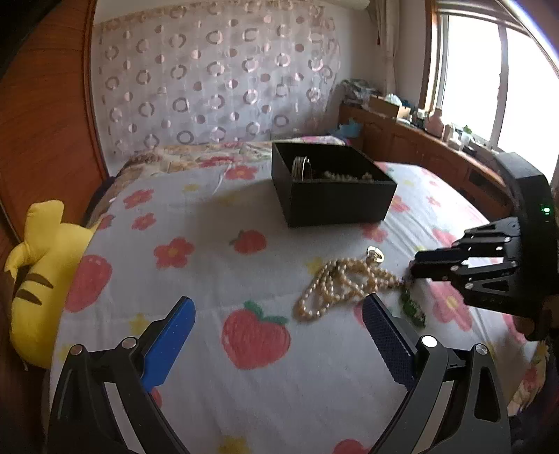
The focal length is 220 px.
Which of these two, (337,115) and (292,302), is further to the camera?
(337,115)

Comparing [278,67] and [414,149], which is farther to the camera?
[278,67]

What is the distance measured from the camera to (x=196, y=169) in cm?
34.0

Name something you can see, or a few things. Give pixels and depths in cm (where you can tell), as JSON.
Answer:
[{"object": "gold ring", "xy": [376, 253]}, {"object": "green-bead chain", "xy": [414, 309]}, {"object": "black open box", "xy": [335, 206], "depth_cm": 22.1}, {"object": "yellow striped plush toy", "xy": [38, 279]}, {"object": "pearl necklace", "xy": [335, 283]}, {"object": "wooden counter", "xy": [419, 157], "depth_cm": 123.2}]

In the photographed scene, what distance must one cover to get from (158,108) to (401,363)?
2.119 m

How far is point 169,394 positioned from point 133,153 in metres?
2.176

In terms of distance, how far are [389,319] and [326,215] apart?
0.160 m

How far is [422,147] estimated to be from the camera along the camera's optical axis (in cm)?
118.4

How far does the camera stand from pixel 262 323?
14.9cm

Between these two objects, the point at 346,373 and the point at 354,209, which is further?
the point at 354,209

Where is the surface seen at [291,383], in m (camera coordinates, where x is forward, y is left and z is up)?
(0.116, -0.008, -0.094)

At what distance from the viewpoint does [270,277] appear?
0.599 feet

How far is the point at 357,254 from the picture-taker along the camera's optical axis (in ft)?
0.682

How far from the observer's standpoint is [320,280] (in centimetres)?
17.9

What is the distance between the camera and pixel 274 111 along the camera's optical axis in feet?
5.905

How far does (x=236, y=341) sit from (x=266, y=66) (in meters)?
2.093

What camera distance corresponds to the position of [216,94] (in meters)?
1.535

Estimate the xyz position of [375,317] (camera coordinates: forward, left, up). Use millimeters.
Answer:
(91, -46, -38)
